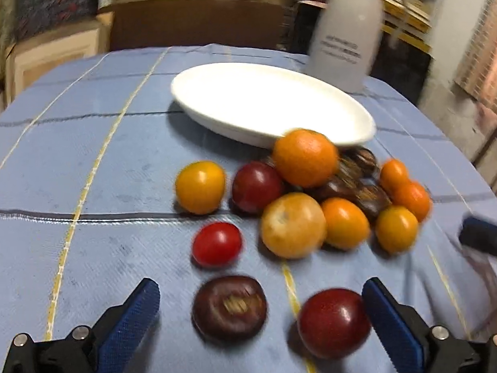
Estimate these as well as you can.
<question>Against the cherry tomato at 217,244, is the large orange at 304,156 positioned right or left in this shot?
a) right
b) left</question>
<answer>a</answer>
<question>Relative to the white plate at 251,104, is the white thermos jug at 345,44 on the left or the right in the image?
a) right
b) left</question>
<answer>a</answer>
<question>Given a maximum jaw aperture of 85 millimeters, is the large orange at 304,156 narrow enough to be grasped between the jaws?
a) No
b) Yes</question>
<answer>b</answer>
